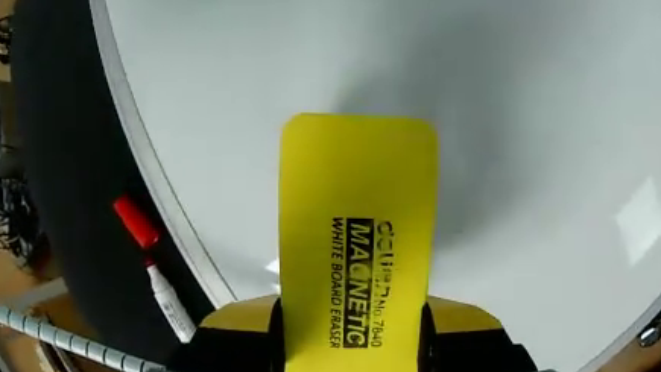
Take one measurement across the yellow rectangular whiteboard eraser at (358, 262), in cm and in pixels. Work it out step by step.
Real size ~ 4.3 cm
Edge pixels: (280, 262), (429, 262)
Size in the image = 429 - 280 = 149 px
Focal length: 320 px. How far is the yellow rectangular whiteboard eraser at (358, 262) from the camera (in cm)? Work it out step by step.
Distance = focal length * real size / size in the image = 320 * 4.3 / 149 = 9.2 cm
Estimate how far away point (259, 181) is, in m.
0.167
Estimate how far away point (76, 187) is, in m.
0.184
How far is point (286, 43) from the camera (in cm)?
16.6
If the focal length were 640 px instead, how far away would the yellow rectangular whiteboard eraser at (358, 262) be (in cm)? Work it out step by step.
Distance = focal length * real size / size in the image = 640 * 4.3 / 149 = 18.5 cm
